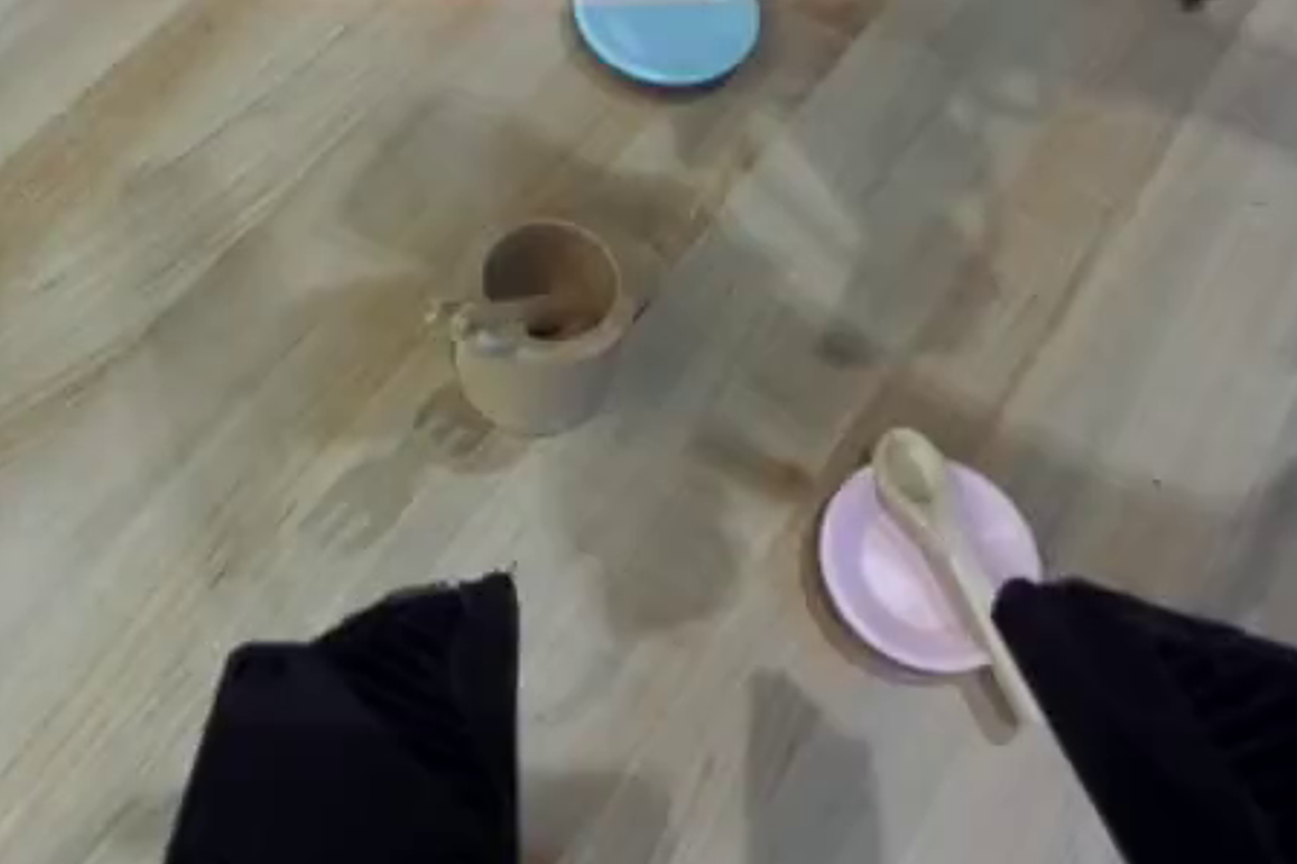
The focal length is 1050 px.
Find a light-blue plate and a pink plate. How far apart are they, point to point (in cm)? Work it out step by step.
Light-blue plate: pixel (674, 39), depth: about 44.4 cm
Pink plate: pixel (891, 602), depth: about 37.0 cm
Gap in the image plane: about 24.1 cm
Depth gap = 44.4 - 37.0 = 7.4 cm
Total distance = sqrt(gap in the image plane^2 + depth gap^2) = sqrt(24.1^2 + 7.4^2) = 25.2 cm
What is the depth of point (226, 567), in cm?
35.7
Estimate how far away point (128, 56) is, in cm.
42.2
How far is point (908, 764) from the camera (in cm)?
35.6
